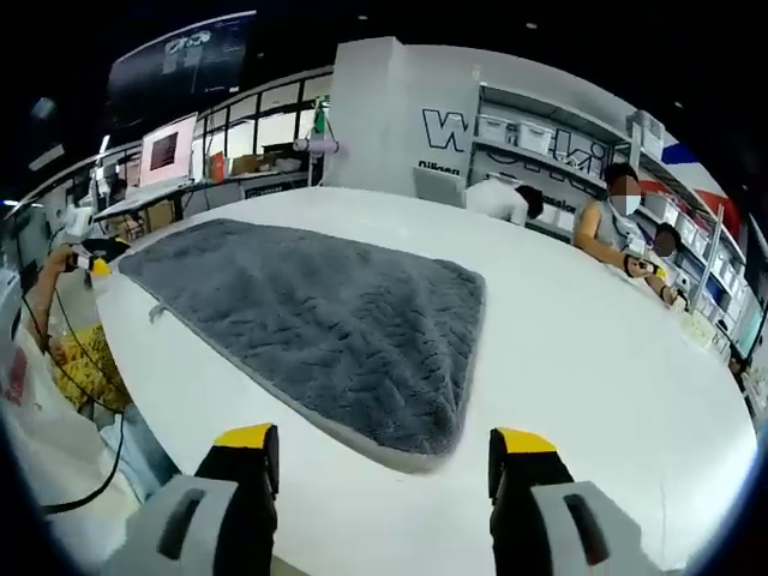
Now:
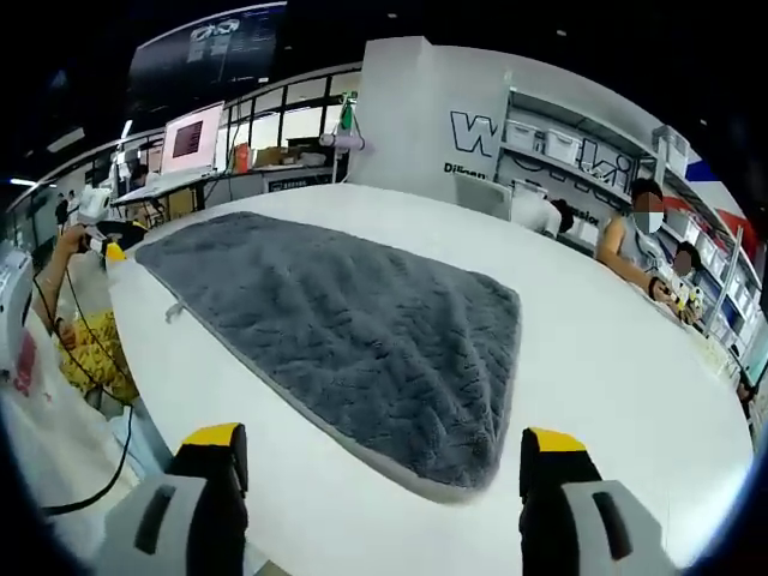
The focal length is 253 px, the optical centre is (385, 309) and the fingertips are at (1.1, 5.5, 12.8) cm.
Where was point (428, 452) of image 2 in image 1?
[386, 422]
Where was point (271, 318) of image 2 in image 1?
[244, 310]
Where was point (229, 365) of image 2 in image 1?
[207, 355]
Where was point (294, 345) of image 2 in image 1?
[264, 331]
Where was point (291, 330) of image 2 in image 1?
[261, 319]
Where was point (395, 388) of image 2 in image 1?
[356, 364]
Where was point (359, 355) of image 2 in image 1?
[323, 338]
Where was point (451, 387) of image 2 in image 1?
[412, 362]
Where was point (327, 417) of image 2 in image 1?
[292, 393]
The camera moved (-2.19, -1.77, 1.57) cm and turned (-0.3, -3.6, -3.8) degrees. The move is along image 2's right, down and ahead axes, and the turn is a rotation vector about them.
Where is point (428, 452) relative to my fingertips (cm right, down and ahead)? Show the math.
Same point in image 1: (386, 422)
Lens distortion: too large to triangulate
Estimated depth ≈ 14.6 cm
Right of the camera ≈ 2.8 cm
Down from the camera ≈ 9.5 cm
Offset = (right, down, depth) - fingertips = (2.8, 9.5, 14.6) - (1.1, 5.5, 12.8) = (1.7, 4.0, 1.8) cm
If I closed now, would that point be between the fingertips? no
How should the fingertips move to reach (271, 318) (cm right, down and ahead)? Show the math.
Same point in image 1: (244, 310)
Lens distortion: significant, but it mostly cancels in the depth
Corrected for the turn = (244, 310) rotated by (0.3, 3.6, 3.8) degrees = (264, 300)
Parallax in y = 300 - 318 = -18 px
Pixels from centre = 300 - 309 = -9 px
Depth = (focal length × move down - pixels from centre × move ahead) / parallax = (253 × (-1.77) - (-9) × 1.57) / (-18) = (-447.81 - (-14.13)) / (-18) = -433.68 / (-18) = 24.1 cm
Right of the camera ≈ -11.6 cm
Down from the camera ≈ 1.0 cm
Offset = (right, down, depth) - fingertips = (-11.6, 1.0, 24.1) - (1.1, 5.5, 12.8) = (-12.7, -4.5, 11.3) cm
If I closed now, would that point be between the fingertips? no
